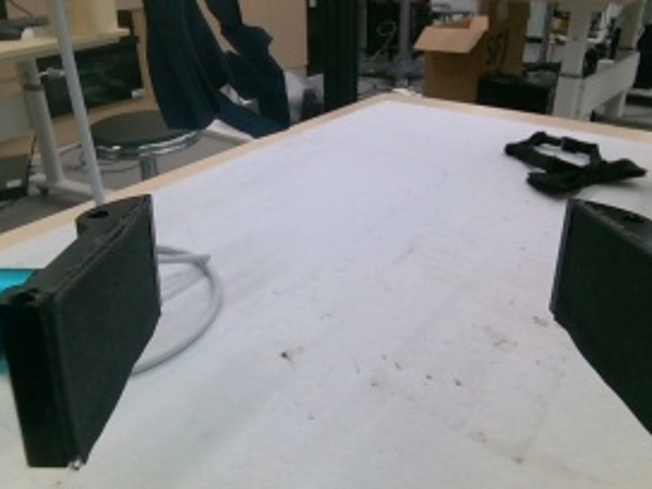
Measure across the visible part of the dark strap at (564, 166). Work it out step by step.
Actual size ≈ 10.6 cm
Edges: (509, 155), (627, 179)
Apparent size = √((627 - 509)² + (179 - 155)²) = 120 px
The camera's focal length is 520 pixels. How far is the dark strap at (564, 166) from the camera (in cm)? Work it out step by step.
Distance = focal length · actual size / apparent size = 520 · 10.6 / 120 = 45.9 cm
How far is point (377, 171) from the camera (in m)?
0.51
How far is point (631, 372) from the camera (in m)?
0.08
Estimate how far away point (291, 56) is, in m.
3.63
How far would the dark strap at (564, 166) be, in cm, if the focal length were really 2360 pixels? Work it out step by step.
Distance = focal length · actual size / apparent size = 2360 · 10.6 / 120 = 208.5 cm
